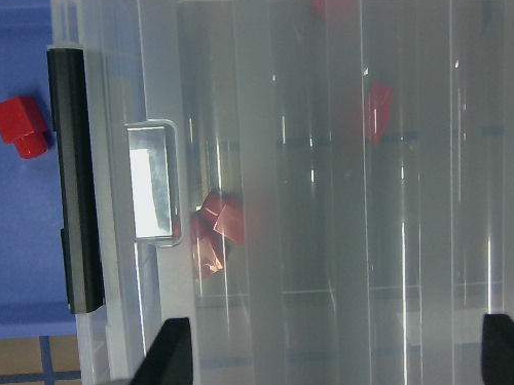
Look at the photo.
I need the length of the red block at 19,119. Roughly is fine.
about 6 centimetres
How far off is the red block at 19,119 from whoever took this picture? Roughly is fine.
about 45 centimetres
